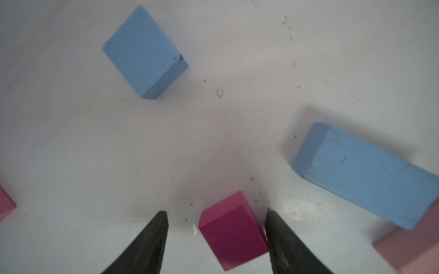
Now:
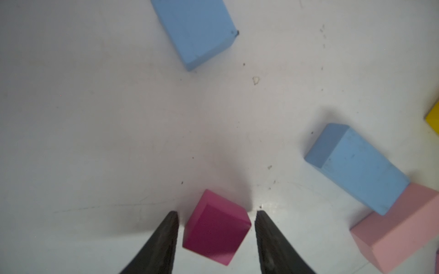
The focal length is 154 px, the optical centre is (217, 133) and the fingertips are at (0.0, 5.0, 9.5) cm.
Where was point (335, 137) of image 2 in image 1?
[317, 139]
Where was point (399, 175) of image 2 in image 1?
[424, 177]
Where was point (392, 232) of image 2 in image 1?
[429, 252]
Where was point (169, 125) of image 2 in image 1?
[147, 150]
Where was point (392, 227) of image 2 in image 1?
[430, 245]
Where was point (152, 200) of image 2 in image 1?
[146, 218]
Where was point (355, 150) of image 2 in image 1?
[346, 152]
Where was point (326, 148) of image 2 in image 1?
[309, 154]
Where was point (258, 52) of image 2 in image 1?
[217, 65]
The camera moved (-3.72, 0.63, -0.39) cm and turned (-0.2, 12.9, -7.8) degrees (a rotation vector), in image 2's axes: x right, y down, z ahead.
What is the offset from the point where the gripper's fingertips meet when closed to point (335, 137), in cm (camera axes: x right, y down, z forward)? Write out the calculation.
Match in image 1: (317, 139)
Lens distortion: small
With the camera's turn undone = (317, 139) rotated by (0.2, -12.9, 7.8) degrees = (272, 148)
Disparity in x = 272 - 335 = -63 px
Pixels from centre = 272 - 217 = 55 px
Depth = (focal length * move right - pixels from centre * move ahead) / disparity = (154 * (-3.72) - 55 * (-0.39)) / (-63) = (-572.88 - (-21.45)) / (-63) = -551.43 / (-63) = 8.8 cm
Right of the camera = (x - centre x) * depth / focal length = (335 - 217) * 8.8 / 154 = 6.7 cm
Down from the camera = (y - centre y) * depth / focal length = (137 - 133) * 8.8 / 154 = 0.2 cm
From the fingertips = (right, down, depth) - fingertips = (6.7, 0.2, 8.8) - (0.0, 5.0, 9.5) = (6.7, -4.8, -0.7) cm
Between the fingers? no
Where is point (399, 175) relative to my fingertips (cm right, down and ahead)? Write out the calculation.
Match in image 1: (424, 177)
Lens distortion: small
With the camera's turn undone = (424, 177) rotated by (0.2, -12.9, 7.8) degrees = (343, 187)
Disparity in x = 343 - 399 = -56 px
Pixels from centre = 343 - 217 = 126 px
Depth = (focal length * move right - pixels from centre * move ahead) / disparity = (154 * (-3.72) - 126 * (-0.39)) / (-56) = (-572.88 - (-49.14)) / (-56) = -523.74 / (-56) = 9.4 cm
Right of the camera ≈ 11.1 cm
Down from the camera ≈ 2.4 cm
From the fingertips = (right, down, depth) - fingertips = (11.1, 2.4, 9.4) - (0.0, 5.0, 9.5) = (11.1, -2.6, -0.1) cm
Between the fingers? no
